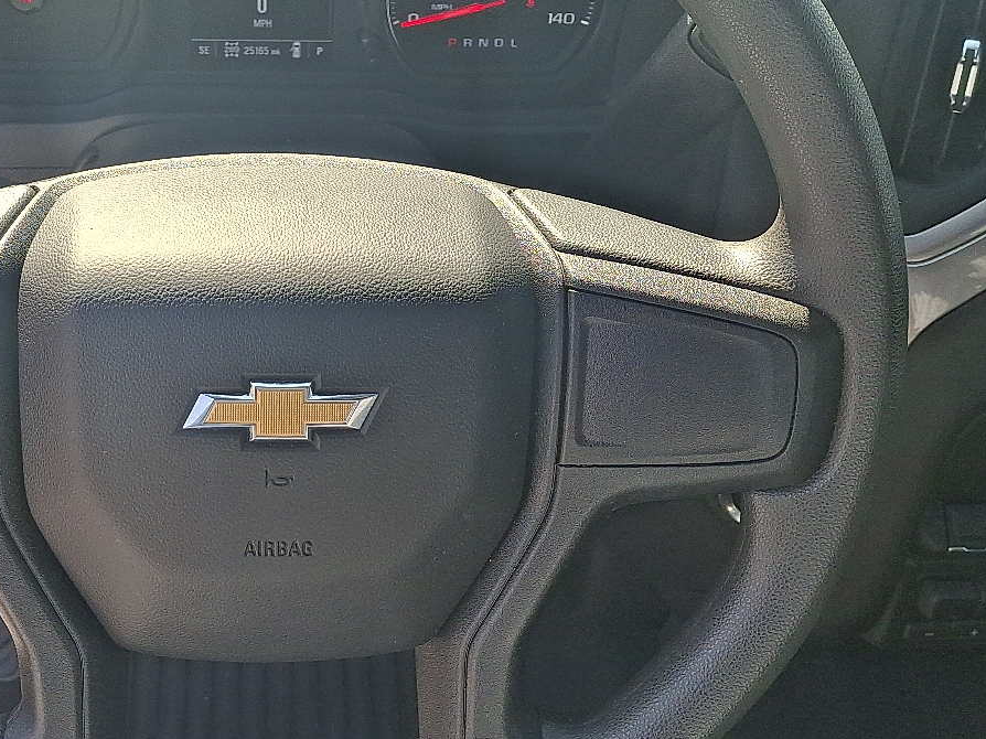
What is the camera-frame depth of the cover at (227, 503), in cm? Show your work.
Edge pixels: (19, 410), (534, 410)
Actual span parallel to the image plane ≈ 16.8 cm
Span in the image = 534 - 19 = 515 px
Focal length ≈ 1270 px
Distance from the camera = focal length · actual span / span in the image = 1270 · 16.8 / 515 = 41.4 cm
